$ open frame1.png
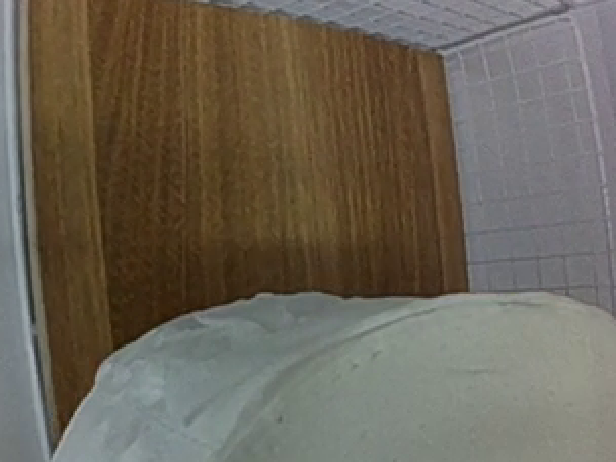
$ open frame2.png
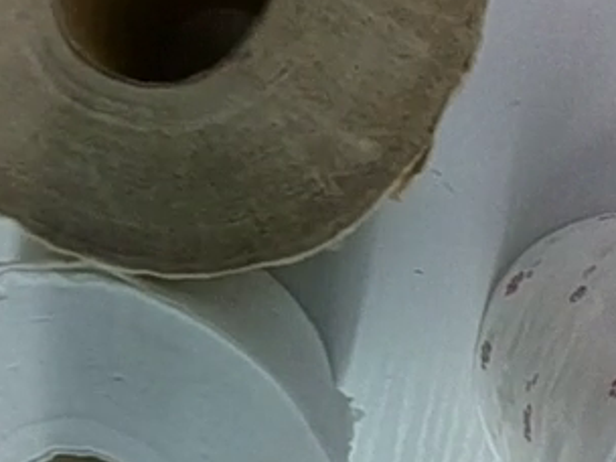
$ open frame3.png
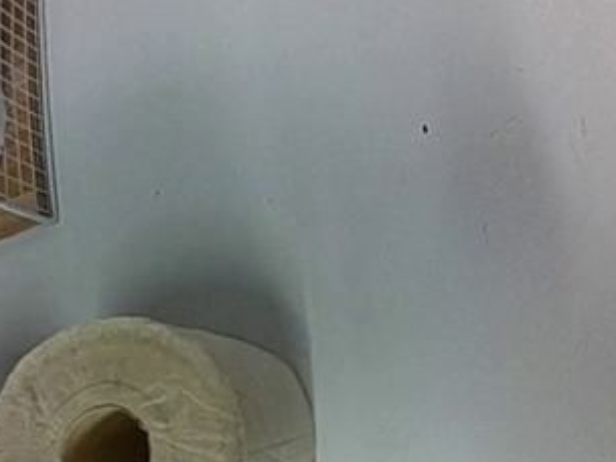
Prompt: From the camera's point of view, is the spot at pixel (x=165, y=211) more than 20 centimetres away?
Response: yes

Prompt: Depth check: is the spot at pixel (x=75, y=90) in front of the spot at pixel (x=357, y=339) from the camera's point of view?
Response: no

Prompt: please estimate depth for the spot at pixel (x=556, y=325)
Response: 31.3 centimetres

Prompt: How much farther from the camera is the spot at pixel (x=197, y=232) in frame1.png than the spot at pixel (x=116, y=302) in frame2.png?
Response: 9.2 centimetres

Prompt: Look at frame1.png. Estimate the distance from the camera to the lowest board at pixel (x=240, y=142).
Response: 23.3 centimetres

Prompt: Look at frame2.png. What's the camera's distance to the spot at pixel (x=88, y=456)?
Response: 13.3 centimetres

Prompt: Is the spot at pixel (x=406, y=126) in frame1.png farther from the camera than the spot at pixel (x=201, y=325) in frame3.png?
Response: no

